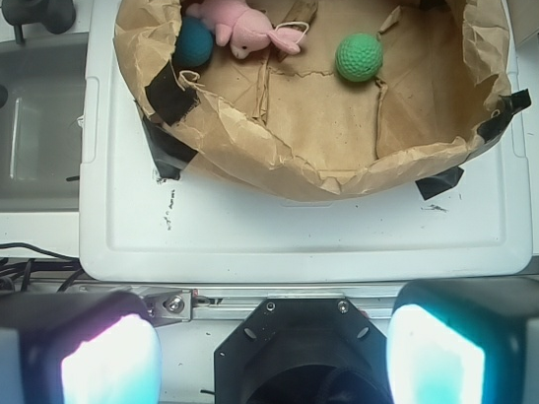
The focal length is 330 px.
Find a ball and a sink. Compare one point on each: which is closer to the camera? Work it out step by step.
Ball: pixel (360, 56), depth ≈ 26.2 cm
Sink: pixel (22, 143), depth ≈ 33.7 cm
Compare the depths: 26.2 < 33.7
Closer to the camera: ball
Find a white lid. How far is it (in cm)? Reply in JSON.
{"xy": [306, 231], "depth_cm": 29.0}
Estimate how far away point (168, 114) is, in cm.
18.1
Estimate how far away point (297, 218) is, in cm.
29.1
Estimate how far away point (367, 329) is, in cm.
26.6
